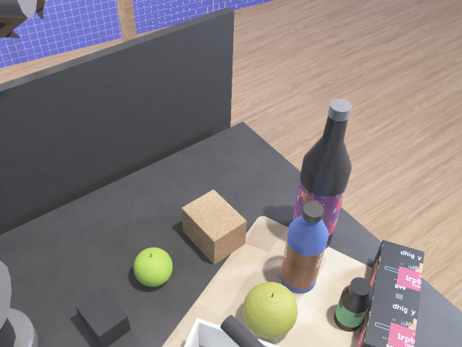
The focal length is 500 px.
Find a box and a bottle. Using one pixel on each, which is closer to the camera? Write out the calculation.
Box: at (214, 226), depth: about 83.3 cm
Bottle: at (304, 249), depth: about 73.7 cm
Compare the depths: 73.7 < 83.3
Answer: bottle
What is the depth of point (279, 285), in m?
0.756
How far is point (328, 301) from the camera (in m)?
0.816
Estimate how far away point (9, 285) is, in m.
0.665
